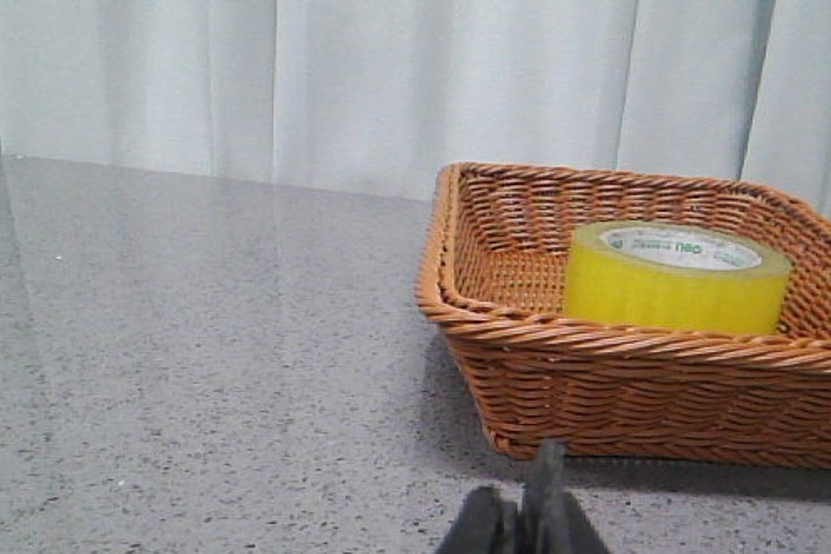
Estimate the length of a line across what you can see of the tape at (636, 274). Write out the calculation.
Physical size: about 10.5 cm
Edges: (568, 266), (784, 286)
Apparent size = sqrt((784 - 568)^2 + (286 - 266)^2) = 217 px
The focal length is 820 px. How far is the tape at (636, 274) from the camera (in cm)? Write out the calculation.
Depth = focal length * physical size / apparent size = 820 * 10.5 / 217 = 39.7 cm
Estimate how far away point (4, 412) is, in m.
0.32
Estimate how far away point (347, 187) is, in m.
0.77
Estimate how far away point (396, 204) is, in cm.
74.4
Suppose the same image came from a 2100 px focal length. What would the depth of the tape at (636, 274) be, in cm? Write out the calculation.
Depth = focal length * physical size / apparent size = 2100 * 10.5 / 217 = 101.6 cm
